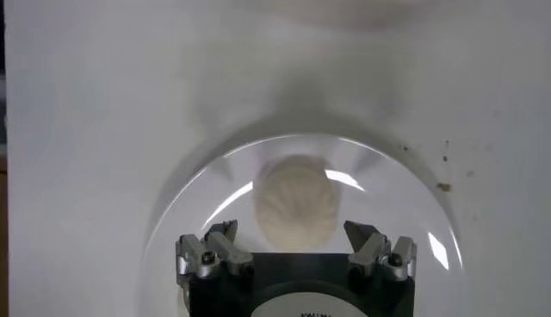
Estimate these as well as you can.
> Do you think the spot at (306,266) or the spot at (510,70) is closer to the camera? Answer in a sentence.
Of the spot at (306,266) and the spot at (510,70), the shallower in depth is the spot at (306,266).
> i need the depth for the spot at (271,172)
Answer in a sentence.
The camera sees the spot at (271,172) at a depth of 0.276 meters.
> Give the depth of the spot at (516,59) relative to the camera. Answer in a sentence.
The distance from the camera to the spot at (516,59) is 0.297 meters.
